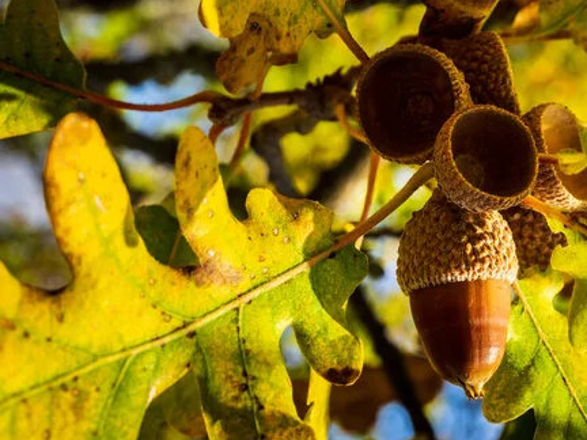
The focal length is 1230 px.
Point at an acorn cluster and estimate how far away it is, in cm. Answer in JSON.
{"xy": [469, 190], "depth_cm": 16.0}
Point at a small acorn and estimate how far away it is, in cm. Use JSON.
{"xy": [459, 288], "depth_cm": 17.1}
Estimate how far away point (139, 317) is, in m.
0.16
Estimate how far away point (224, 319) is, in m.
0.16
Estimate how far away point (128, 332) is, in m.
0.15
